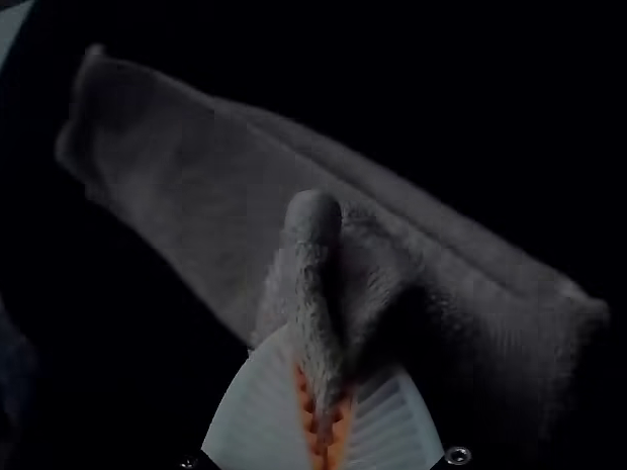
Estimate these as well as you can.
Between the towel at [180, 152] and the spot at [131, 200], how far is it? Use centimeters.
It comes to 4.7 centimeters.

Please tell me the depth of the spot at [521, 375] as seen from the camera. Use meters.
Maybe 0.184 meters.

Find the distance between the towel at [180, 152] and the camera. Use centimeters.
Depth: 30.5 centimeters.

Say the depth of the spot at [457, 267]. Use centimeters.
20.4 centimeters or so.

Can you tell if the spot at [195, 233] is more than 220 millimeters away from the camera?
yes

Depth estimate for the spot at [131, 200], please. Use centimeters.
Looks like 32.3 centimeters.

